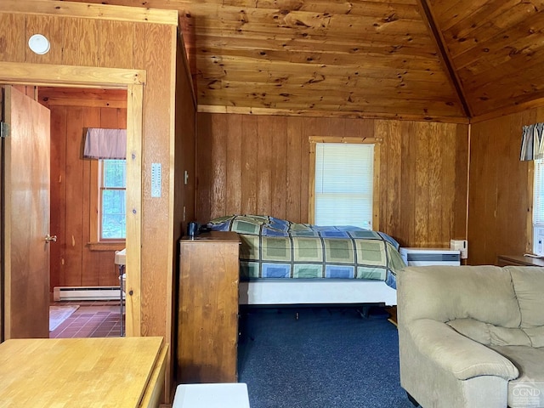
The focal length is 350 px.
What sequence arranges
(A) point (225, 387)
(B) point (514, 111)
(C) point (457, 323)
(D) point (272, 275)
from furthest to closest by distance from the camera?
(B) point (514, 111)
(D) point (272, 275)
(C) point (457, 323)
(A) point (225, 387)

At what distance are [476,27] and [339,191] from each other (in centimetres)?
224

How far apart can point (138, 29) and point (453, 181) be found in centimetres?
426

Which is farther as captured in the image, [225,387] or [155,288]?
[155,288]

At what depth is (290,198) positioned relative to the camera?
450 cm

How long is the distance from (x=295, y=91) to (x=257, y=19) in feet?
3.47

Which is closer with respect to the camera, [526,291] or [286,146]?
[526,291]

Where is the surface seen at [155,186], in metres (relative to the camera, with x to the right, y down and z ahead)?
(-0.71, -0.11, 2.13)

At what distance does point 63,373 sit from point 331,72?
12.0ft

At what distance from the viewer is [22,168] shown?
2418 mm

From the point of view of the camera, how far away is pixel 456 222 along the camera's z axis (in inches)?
186

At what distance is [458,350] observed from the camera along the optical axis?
168cm

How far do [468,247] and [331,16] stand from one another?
11.3 ft

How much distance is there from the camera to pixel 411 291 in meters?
2.12

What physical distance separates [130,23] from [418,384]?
274cm

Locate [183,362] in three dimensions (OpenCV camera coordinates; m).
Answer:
(-0.59, 1.06, 2.31)

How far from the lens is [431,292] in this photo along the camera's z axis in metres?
2.09

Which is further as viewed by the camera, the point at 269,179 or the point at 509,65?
the point at 269,179

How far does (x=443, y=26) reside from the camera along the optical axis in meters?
3.37

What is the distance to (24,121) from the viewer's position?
2.45 metres

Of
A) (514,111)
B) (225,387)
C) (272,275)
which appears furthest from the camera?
(514,111)

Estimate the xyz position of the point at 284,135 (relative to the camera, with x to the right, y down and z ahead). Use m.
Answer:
(0.16, -0.88, 4.46)

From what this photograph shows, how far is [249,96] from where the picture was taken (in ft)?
13.8
